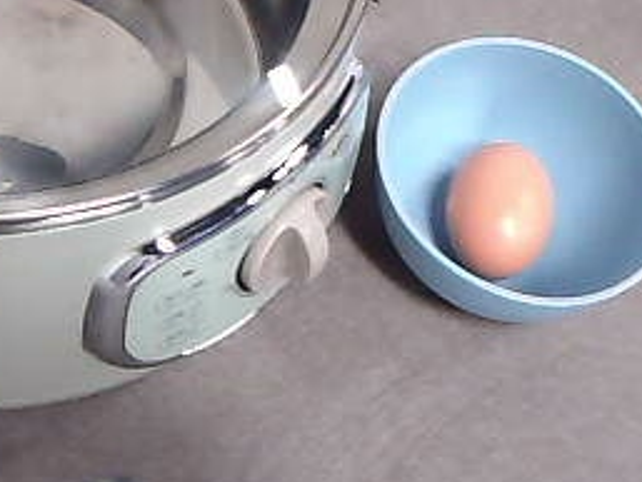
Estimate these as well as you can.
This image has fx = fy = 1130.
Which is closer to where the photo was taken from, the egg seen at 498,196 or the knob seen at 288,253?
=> knob
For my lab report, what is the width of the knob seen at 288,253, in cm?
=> 3
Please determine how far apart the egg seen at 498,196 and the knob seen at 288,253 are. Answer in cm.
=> 13
